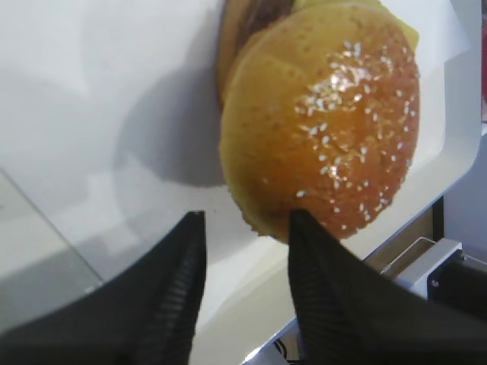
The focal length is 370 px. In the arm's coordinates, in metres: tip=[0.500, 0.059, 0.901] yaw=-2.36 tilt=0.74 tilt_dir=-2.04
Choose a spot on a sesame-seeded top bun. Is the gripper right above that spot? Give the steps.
Sesame-seeded top bun: at (328, 115)
Going straight down, the gripper lands at: (169, 217)
Error right in the picture ~ 0.018 m
Error up in the picture ~ 0.043 m
Picture right, in the arm's axes = (cos(yaw), sin(yaw)) = (cos(-2.36), sin(-2.36)) = (-0.710, -0.704)
Picture up, in the arm's axes = (-sin(yaw), cos(yaw)) = (0.704, -0.710)
Move = error right * picture right + error up * picture up = 0.018 * (-0.710, -0.704) + 0.043 * (0.704, -0.710) = (0.017, -0.043) m
Goal = tip + move = (0.500, 0.059) + (0.017, -0.043) = (0.517, 0.016) m
Length of the move = sqrt(0.017**2 + (-0.043)**2) = 0.046 m
Lined up (within 0.02 m)? 0.046 >= 0.02, so no
